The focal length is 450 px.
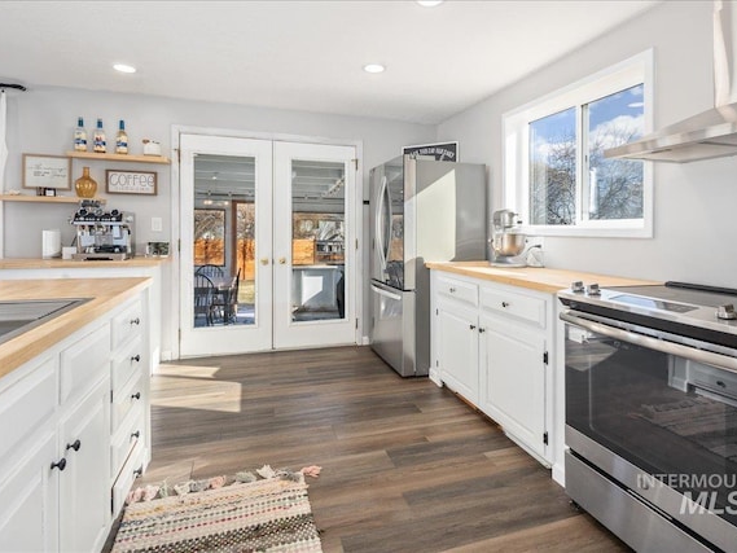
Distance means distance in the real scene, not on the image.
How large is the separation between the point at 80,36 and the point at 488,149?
305 cm

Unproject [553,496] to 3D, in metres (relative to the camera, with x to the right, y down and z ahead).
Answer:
(0.82, 0.97, 1.96)

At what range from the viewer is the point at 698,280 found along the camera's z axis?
6.87ft

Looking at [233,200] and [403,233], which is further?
[233,200]

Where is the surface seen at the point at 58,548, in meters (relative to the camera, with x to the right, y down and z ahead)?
(-0.79, 0.69, 1.17)

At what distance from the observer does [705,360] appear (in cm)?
129

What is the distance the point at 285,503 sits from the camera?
6.32ft

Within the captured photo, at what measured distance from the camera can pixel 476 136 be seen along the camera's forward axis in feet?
13.5

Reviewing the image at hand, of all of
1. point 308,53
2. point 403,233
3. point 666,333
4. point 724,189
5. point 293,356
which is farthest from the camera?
point 293,356

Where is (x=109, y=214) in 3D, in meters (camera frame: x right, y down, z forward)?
(-2.20, -0.53, 3.90)

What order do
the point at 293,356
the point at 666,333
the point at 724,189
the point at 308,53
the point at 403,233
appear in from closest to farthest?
the point at 666,333 < the point at 724,189 < the point at 308,53 < the point at 403,233 < the point at 293,356

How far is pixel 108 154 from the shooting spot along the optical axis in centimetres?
388

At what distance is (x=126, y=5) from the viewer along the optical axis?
8.13ft

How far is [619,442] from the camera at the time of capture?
5.39 ft

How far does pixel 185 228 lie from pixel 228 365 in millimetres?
1333

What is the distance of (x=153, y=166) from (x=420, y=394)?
312 centimetres

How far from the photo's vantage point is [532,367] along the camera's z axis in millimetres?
2227

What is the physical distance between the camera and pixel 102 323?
1.58m

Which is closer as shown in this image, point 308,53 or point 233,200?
point 308,53

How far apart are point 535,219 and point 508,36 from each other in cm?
136

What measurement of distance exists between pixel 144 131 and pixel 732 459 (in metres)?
4.57

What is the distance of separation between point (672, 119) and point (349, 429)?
241 cm
